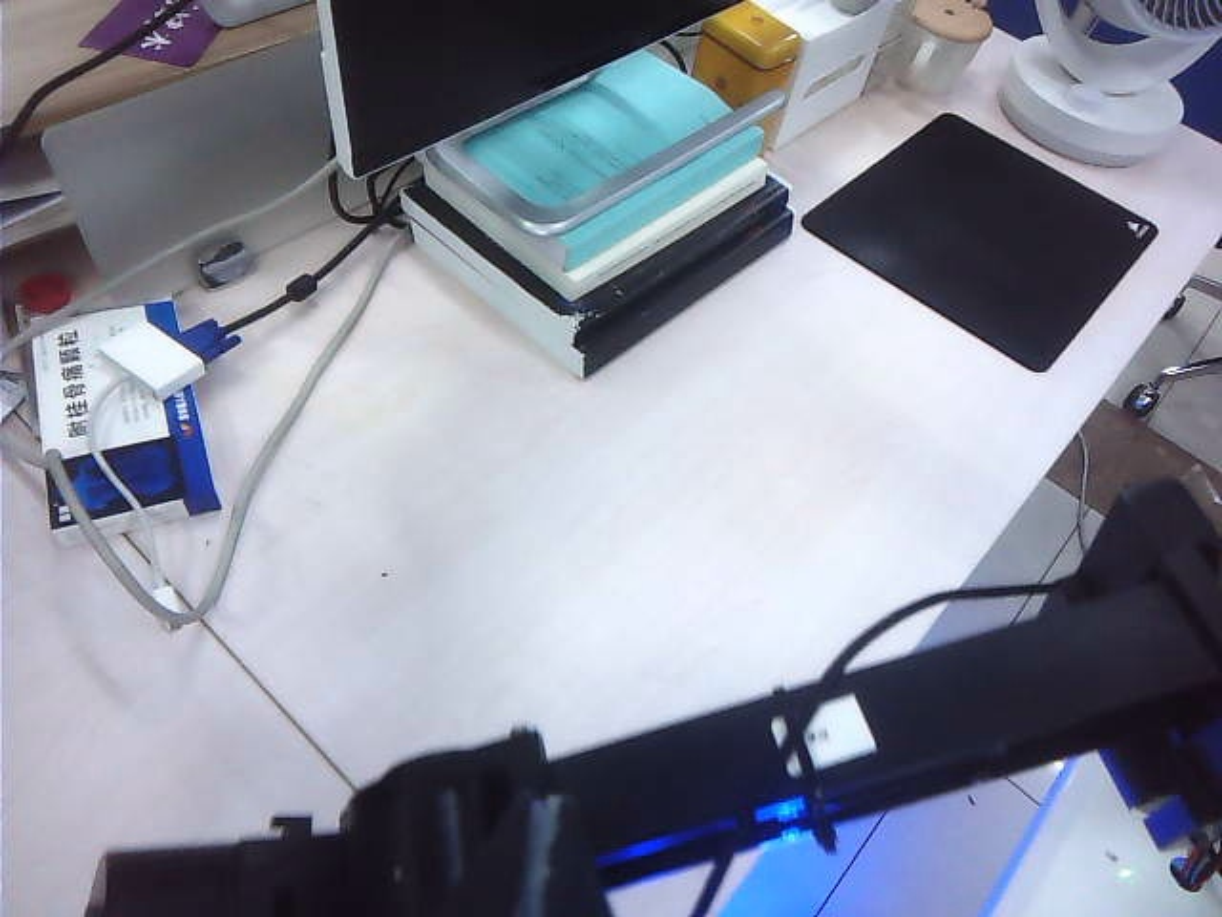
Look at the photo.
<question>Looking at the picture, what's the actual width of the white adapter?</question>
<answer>It measures about 3.8 cm.</answer>
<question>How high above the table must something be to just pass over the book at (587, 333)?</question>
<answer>Its top is 5.0 cm up.</answer>
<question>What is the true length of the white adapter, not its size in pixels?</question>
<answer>My estimate is 6.5 cm.</answer>
